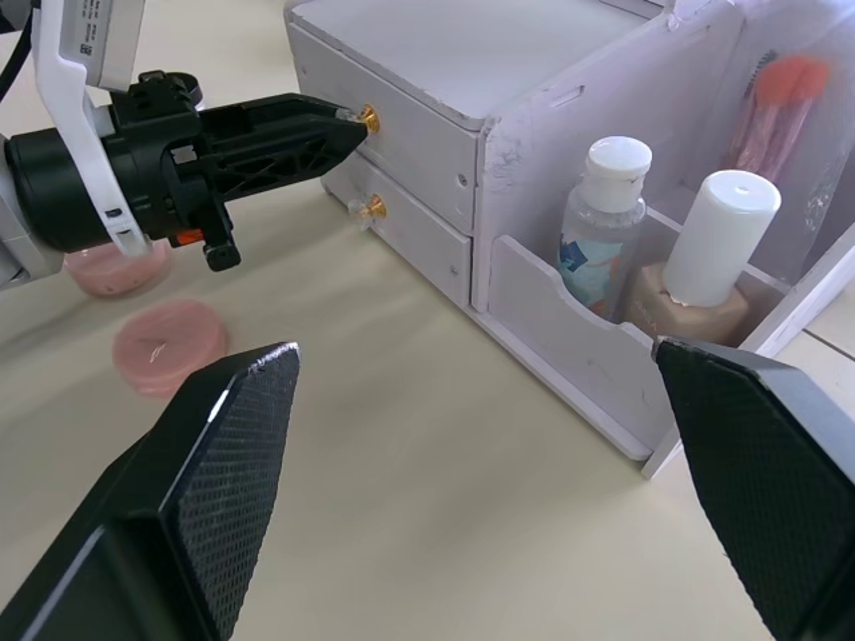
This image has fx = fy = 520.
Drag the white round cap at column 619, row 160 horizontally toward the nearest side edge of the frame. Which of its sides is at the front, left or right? Right.
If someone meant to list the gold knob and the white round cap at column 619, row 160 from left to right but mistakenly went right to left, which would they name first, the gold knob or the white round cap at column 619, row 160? The white round cap.
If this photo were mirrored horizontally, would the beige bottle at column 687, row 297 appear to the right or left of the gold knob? Left.
